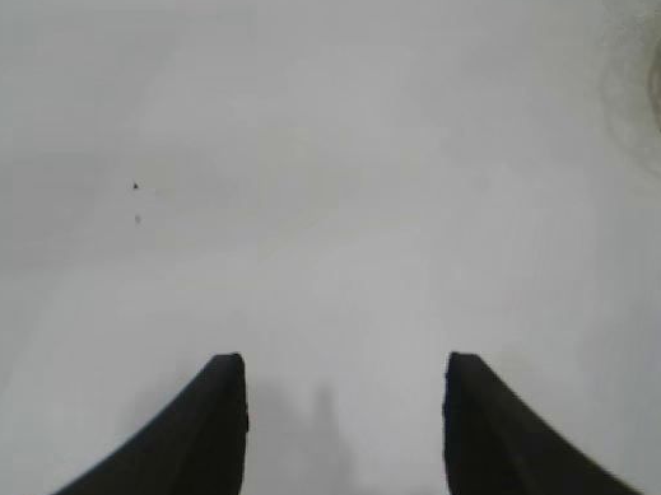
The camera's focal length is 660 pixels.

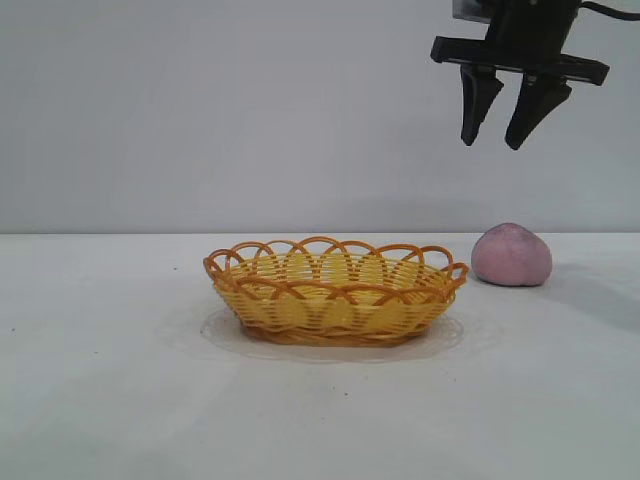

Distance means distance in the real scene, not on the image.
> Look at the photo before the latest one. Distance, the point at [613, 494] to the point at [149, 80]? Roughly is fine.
About 34 centimetres, straight-line.
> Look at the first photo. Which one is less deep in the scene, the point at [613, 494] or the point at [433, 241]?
The closer one is the point at [613, 494].
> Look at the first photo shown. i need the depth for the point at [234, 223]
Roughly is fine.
About 34 centimetres.
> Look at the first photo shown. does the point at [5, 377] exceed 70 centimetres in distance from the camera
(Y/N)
N
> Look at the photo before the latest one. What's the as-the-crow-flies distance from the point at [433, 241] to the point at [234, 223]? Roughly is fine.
About 10 centimetres.
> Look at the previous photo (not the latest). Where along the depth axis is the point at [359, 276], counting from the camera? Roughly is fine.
It's 33 centimetres away.
